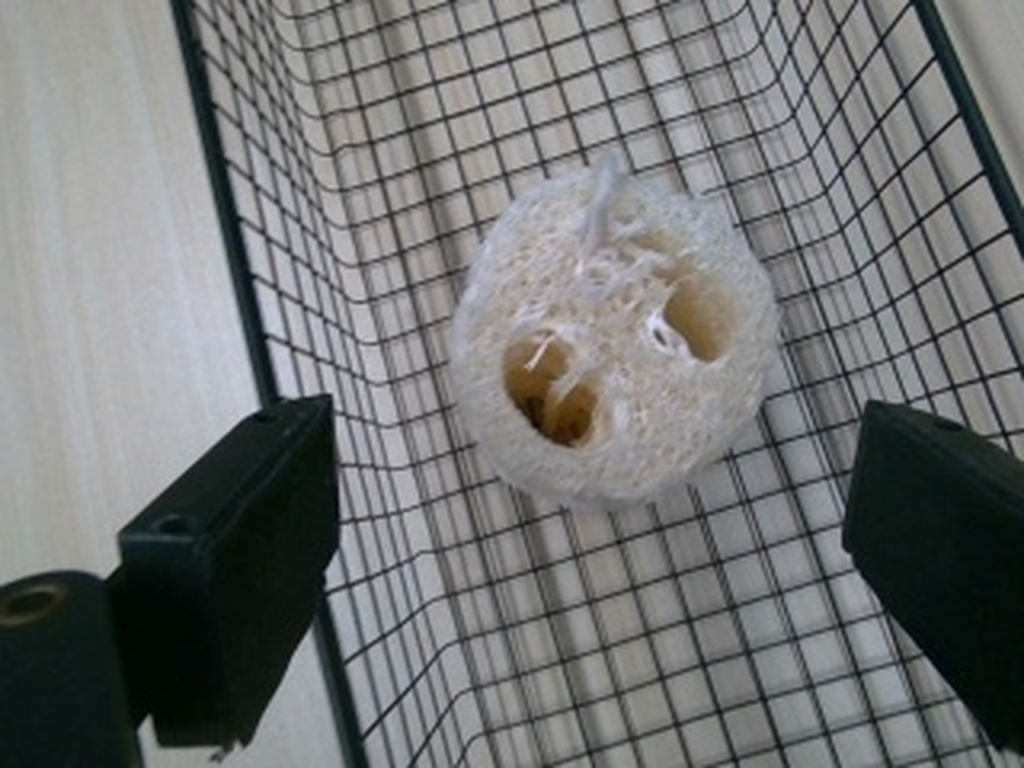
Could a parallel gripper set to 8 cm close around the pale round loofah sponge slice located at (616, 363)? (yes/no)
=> Yes
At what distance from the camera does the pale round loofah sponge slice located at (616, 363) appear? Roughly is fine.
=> Approximately 5 in
